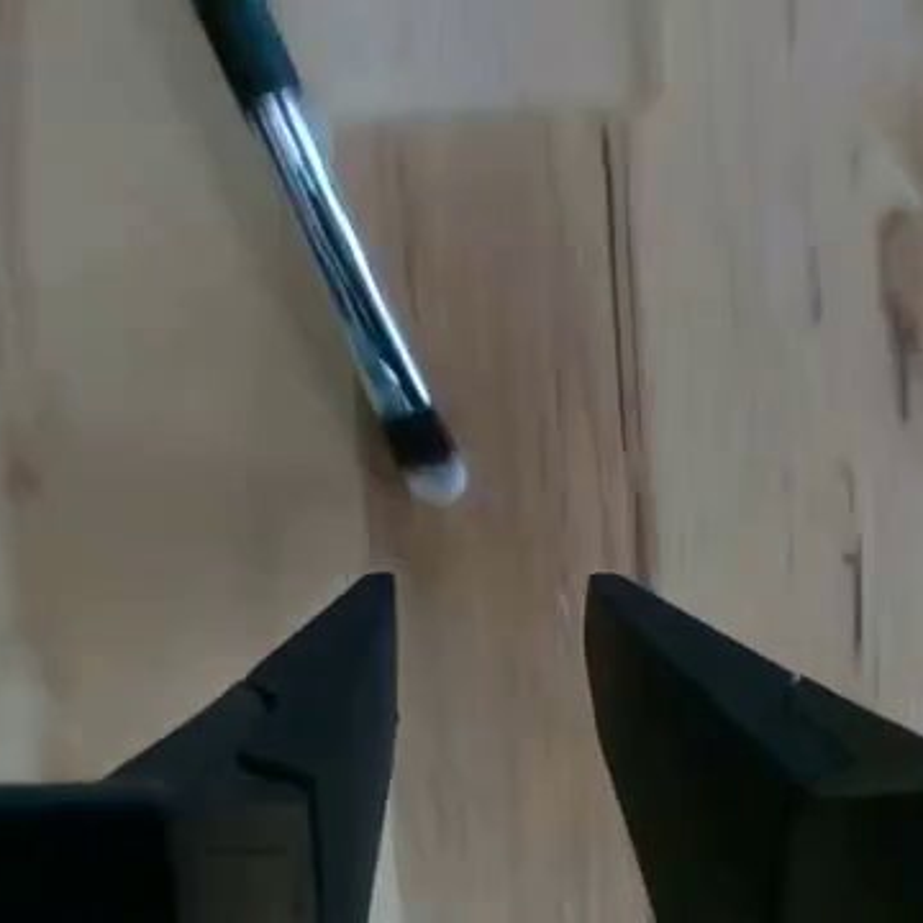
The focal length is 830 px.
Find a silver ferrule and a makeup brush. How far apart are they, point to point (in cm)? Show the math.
Silver ferrule: at (396, 388), depth ≈ 11.6 cm
Makeup brush: at (260, 98), depth ≈ 10.7 cm
Difference in the image plane ≈ 4.1 cm
Depth difference = 11.6 − 10.7 = 0.9 cm
Distance = √(difference in the image plane² + depth difference²) = √(4.1² + 0.9²) = 4.2 cm
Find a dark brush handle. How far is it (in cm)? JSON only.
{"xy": [252, 42], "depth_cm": 10.6}
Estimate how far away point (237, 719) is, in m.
0.066
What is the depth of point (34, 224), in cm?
11.1
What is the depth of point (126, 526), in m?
0.121
